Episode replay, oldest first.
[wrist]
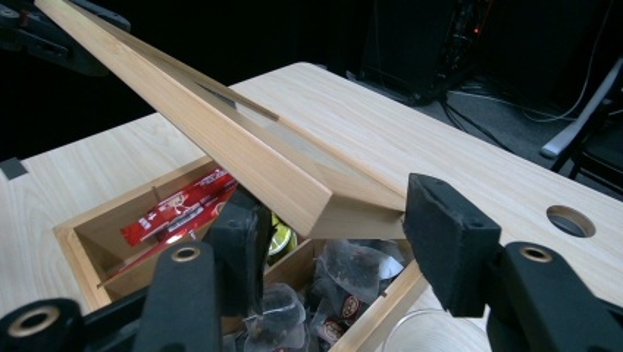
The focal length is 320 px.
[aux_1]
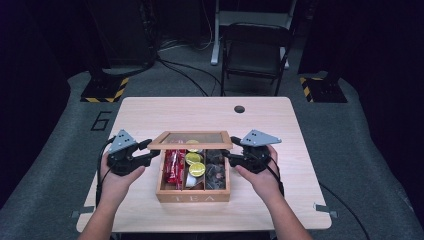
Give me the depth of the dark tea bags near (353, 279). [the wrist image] 23.7 centimeters.
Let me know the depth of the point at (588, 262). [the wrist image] 33.6 centimeters.
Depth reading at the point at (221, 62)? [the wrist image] 114.2 centimeters.
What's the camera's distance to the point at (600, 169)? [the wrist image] 85.5 centimeters.
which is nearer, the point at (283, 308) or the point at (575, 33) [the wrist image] The point at (283, 308).
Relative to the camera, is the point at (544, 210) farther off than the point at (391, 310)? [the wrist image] Yes.
